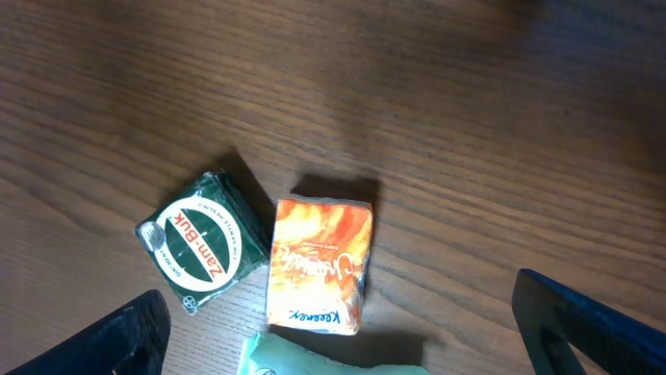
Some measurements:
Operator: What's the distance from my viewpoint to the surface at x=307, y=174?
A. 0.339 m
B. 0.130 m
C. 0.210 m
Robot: C
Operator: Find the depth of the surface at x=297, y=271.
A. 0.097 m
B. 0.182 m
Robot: B
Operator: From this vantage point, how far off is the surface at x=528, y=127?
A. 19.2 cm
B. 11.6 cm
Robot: A
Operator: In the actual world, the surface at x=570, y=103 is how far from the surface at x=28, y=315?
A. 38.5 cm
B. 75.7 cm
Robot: A
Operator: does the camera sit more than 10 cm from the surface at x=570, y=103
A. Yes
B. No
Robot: A
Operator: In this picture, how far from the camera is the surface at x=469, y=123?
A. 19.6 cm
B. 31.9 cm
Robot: A
